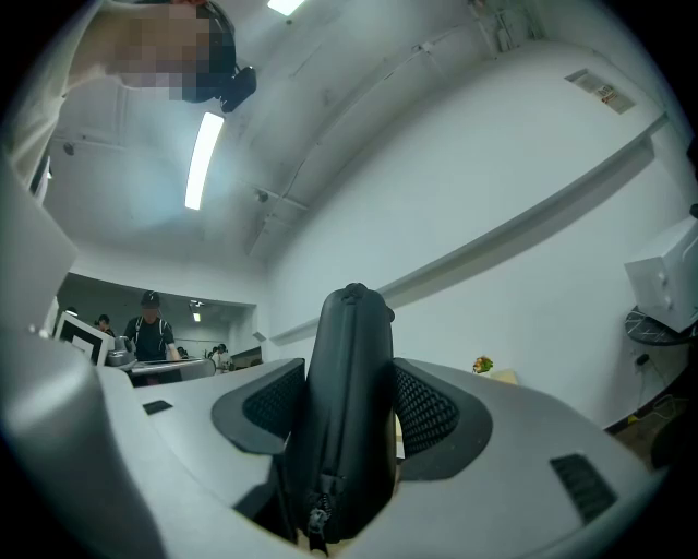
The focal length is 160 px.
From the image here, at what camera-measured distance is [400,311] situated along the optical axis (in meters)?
1.242

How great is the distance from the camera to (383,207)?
1.361 metres

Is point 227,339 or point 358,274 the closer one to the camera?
point 358,274

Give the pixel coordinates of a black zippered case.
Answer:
(347, 414)

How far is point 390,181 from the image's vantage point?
134.8cm

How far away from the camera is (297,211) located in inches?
96.02

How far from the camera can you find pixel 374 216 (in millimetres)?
1420

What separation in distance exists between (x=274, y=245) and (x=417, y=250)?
281.0 cm

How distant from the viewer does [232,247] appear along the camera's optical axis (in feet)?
9.943

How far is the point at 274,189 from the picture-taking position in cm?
216.3

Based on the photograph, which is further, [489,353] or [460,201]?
[460,201]

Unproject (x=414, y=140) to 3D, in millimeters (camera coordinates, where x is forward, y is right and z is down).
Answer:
(1217, 618, -1274)

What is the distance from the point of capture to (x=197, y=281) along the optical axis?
7.802ft

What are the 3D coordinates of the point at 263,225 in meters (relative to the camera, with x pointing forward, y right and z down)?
(2.562, -1.457, -0.875)

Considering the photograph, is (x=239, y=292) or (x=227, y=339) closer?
(x=239, y=292)

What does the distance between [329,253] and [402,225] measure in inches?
34.52

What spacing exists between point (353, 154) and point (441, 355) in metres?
2.270

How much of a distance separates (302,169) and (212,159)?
1258mm
